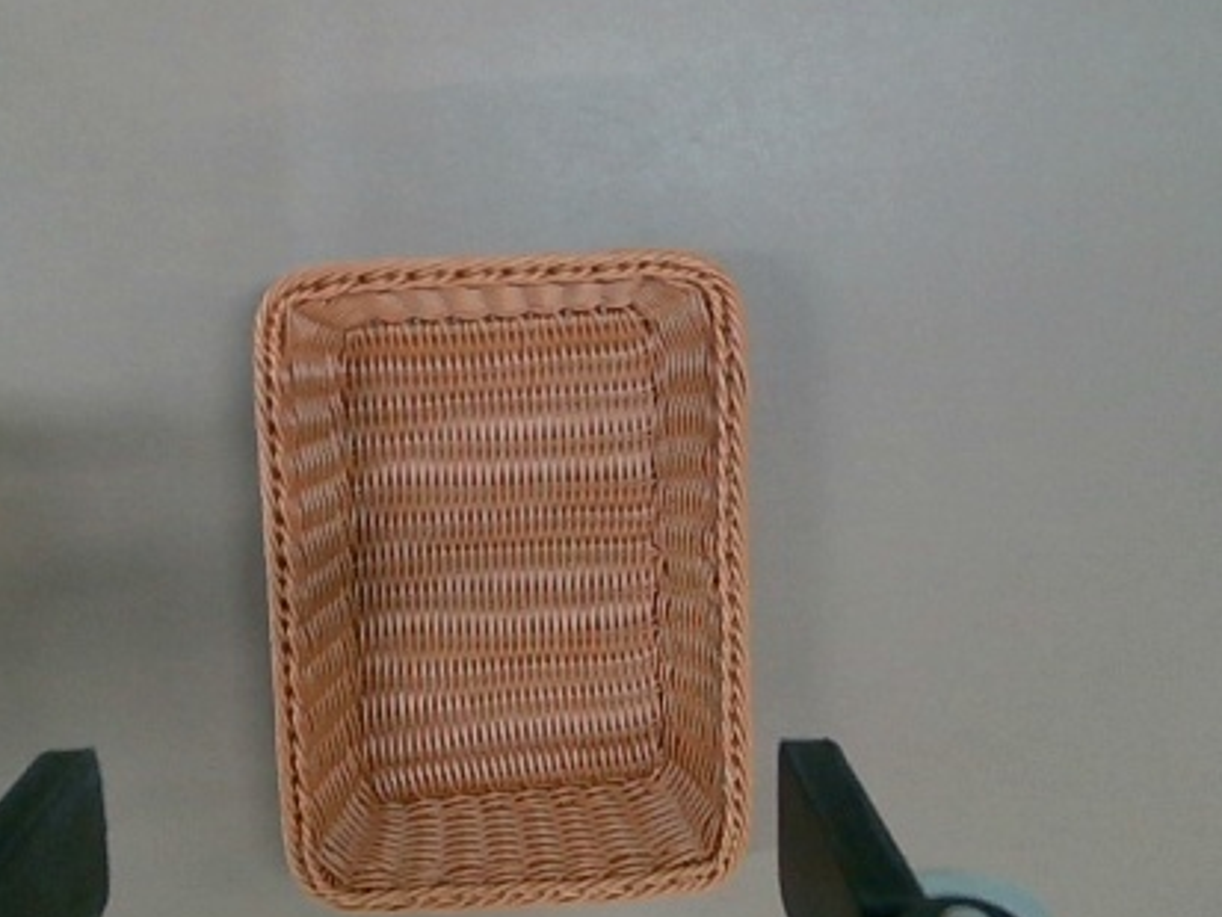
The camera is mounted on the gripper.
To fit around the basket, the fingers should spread twenty-four centimetres.
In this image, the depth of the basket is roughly sixty-three centimetres.
